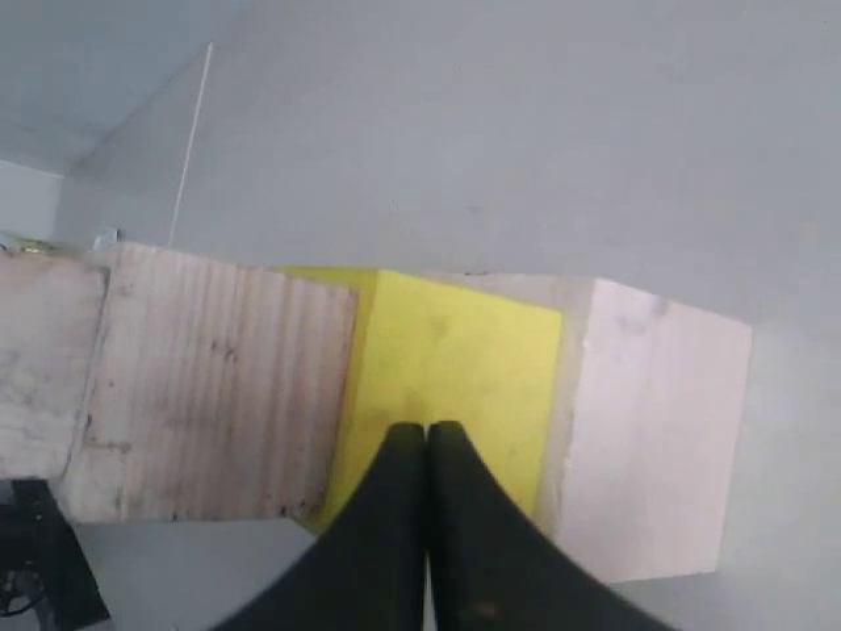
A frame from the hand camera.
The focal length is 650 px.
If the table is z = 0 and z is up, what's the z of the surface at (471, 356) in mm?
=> 112
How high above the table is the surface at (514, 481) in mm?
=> 92
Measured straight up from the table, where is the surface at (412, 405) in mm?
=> 127
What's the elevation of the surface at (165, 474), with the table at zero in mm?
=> 175
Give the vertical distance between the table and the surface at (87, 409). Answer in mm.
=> 190
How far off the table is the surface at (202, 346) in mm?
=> 173
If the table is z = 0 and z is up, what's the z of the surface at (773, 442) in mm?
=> 0
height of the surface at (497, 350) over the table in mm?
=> 105
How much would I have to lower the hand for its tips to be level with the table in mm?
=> 137
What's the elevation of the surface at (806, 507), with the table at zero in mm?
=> 0
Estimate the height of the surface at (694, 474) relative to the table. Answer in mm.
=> 23
